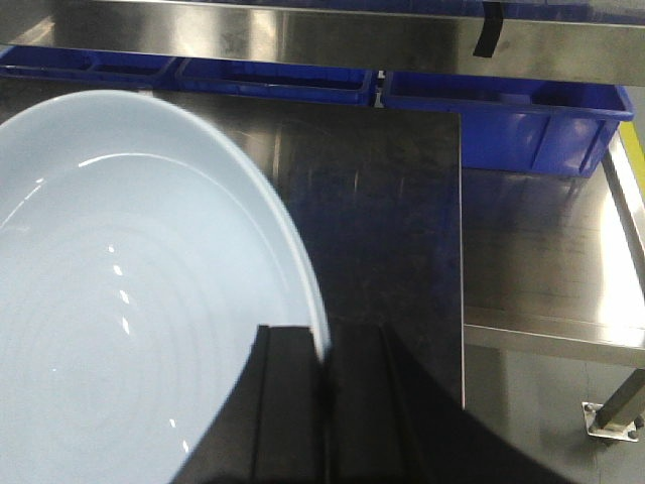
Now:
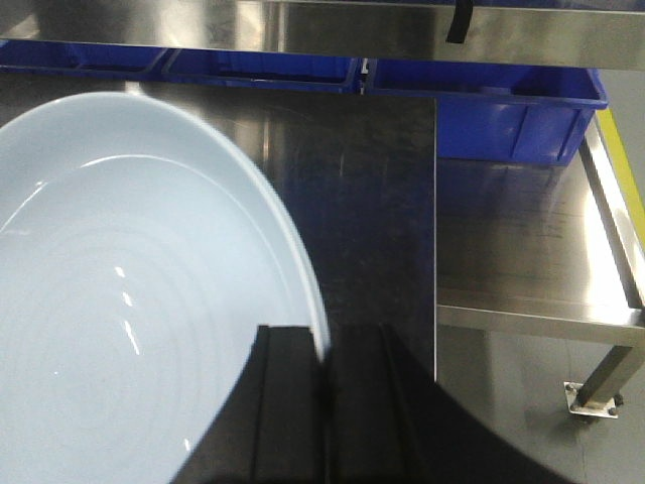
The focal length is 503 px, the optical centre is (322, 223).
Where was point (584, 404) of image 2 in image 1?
[603, 426]
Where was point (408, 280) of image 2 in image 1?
[432, 315]
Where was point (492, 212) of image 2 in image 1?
[510, 225]
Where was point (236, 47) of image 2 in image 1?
[252, 57]
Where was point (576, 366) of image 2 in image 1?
[595, 387]
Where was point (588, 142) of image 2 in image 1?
[611, 154]
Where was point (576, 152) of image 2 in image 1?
[599, 164]
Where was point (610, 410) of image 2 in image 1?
[630, 433]
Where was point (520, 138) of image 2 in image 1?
[541, 149]
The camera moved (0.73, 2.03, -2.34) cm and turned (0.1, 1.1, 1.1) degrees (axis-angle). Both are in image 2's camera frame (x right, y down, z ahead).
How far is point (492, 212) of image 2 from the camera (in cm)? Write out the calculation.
Same point in image 1: (510, 225)
Lens distortion: small
Corrected for the turn = (510, 225) rotated by (-0.1, -1.1, -1.1) degrees = (499, 222)
Parallax in y = 222 - 212 = 10 px
Pixels from centre = 222 - 223 = -1 px
Depth = (focal length * move down - pixels from centre * move ahead) / parallax = (503 * 2.03 - (-1) * (-2.34)) / 10 = (1021.09 - 2.34) / 10 = 1018.75 / 10 = 101.9 cm
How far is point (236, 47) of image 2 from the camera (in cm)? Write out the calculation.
Same point in image 1: (252, 57)
Lens distortion: small
Corrected for the turn = (252, 57) rotated by (-0.1, -1.1, -1.1) degrees = (239, 59)
Parallax in y = 59 - 47 = 12 px
Pixels from centre = 59 - 223 = -164 px
Depth = (focal length * move down - pixels from centre * move ahead) / parallax = (503 * 2.03 - (-164) * (-2.34)) / 12 = (1021.09 - 383.76) / 12 = 637.33 / 12 = 53.1 cm
